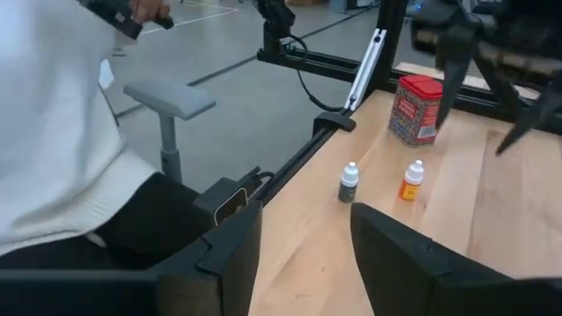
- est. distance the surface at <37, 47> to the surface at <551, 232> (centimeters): 66
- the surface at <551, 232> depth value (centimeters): 30
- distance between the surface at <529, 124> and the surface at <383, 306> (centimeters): 22
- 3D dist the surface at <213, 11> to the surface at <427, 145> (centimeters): 472
